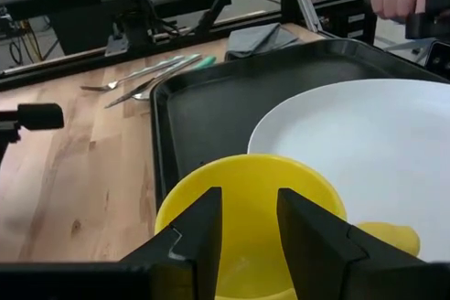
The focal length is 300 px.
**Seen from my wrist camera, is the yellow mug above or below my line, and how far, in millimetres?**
101 mm down

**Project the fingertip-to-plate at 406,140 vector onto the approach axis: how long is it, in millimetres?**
approx. 185 mm

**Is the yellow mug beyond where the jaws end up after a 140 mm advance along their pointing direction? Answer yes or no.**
no

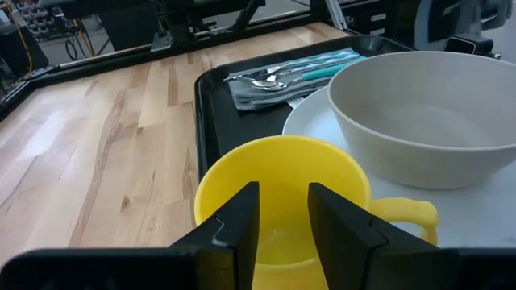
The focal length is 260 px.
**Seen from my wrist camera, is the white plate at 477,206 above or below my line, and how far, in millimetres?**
58 mm down

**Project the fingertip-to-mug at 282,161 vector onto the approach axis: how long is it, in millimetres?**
approx. 70 mm

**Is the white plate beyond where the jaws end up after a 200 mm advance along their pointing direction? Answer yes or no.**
no

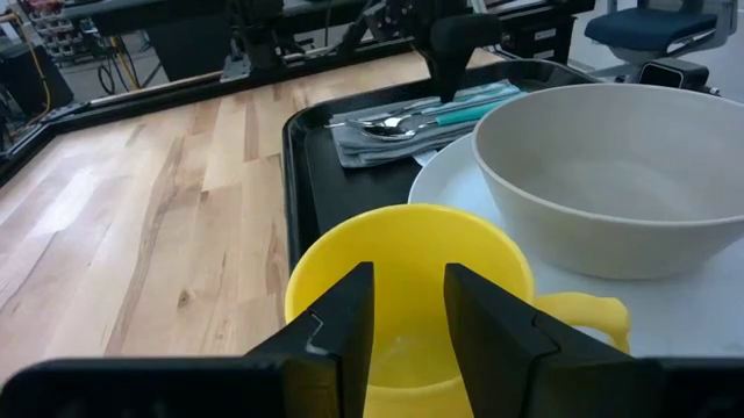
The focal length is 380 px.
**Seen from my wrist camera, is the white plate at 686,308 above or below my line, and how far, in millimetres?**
64 mm down

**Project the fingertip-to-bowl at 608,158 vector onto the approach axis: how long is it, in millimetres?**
approx. 194 mm

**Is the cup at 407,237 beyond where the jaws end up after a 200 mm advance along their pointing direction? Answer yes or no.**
no

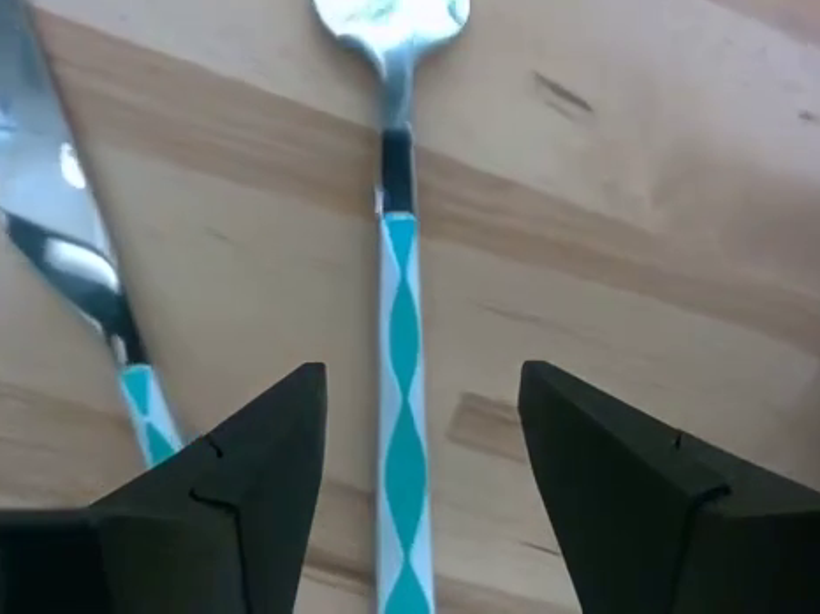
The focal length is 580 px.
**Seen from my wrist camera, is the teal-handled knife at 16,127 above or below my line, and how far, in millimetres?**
48 mm up

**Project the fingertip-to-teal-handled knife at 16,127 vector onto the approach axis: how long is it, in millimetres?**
approx. 18 mm

